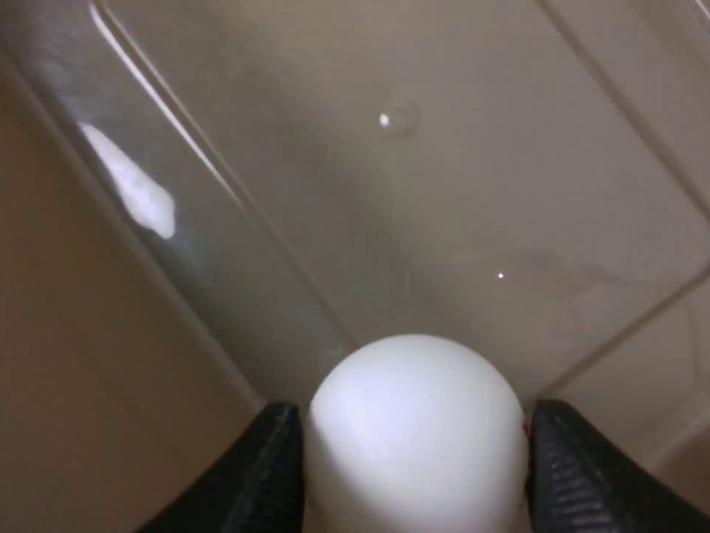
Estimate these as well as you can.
Query: How far is pixel column 332, row 470 from where the picture was taken (cm)? Number only.
Result: 10
Query: How far is pixel column 676, row 484 from where the picture was taken (cm)? Number only.
Result: 17
Query: How far is pixel column 167, row 161 from where the picture was taken (cm)? Number only.
Result: 19
Query: How far is pixel column 412, row 283 from where the picture was taken (cm)? Number only.
Result: 18
Query: How far is pixel column 367, row 183 from where the picture was taken (cm)? Number only.
Result: 18
Query: How far is pixel column 504, row 87 from where the picture was taken (cm)? Number only.
Result: 18
Query: Say whether pixel column 592, row 69 is located less than 8 centimetres from the camera that shot this. Reply YES or NO.
Result: NO
Query: Give an estimate of the distance between pixel column 504, row 87 and pixel column 332, row 470. In cm, please. Number only.
Result: 12
